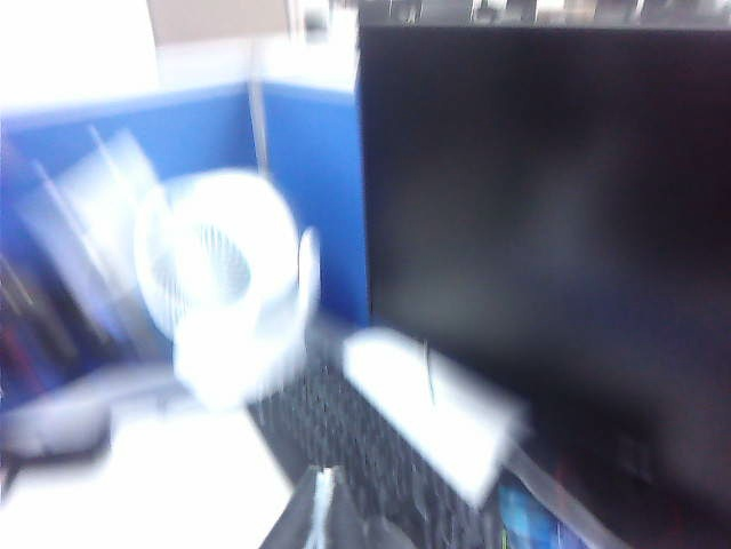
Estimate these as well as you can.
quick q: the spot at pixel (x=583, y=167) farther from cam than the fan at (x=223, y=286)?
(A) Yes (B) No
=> B
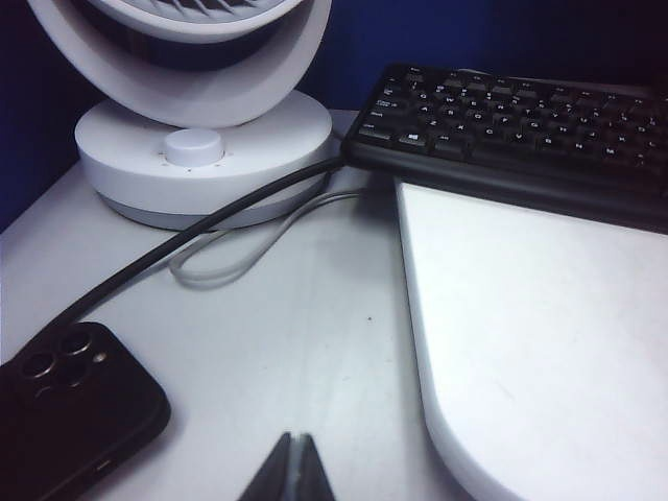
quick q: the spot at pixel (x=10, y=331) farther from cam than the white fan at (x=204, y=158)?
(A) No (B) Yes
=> A
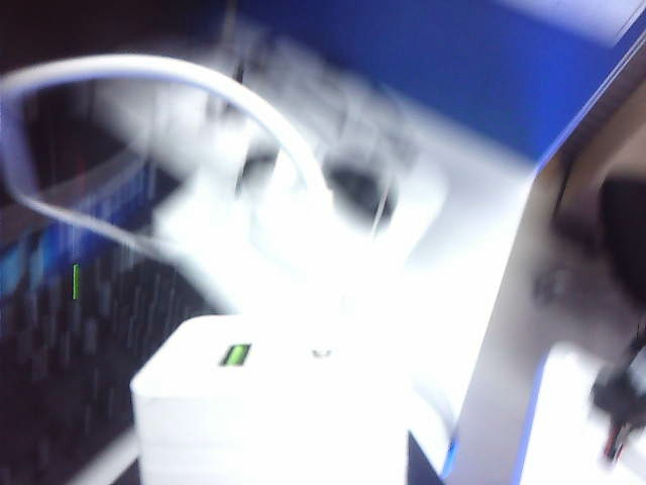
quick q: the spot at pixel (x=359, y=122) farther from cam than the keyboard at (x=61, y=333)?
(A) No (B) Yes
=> B
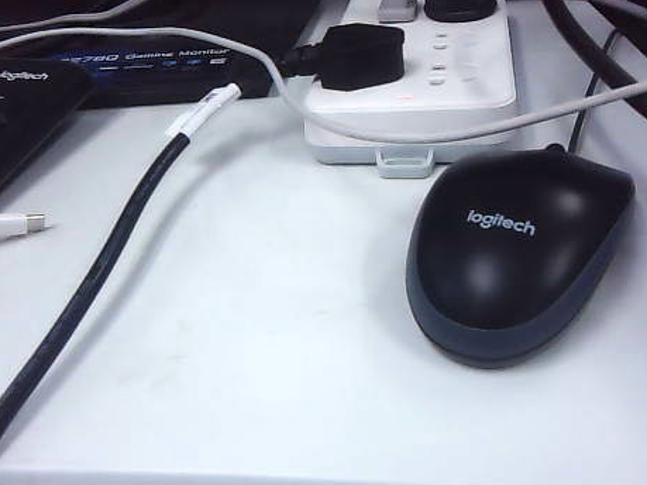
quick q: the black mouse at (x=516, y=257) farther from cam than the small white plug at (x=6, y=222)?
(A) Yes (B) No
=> B
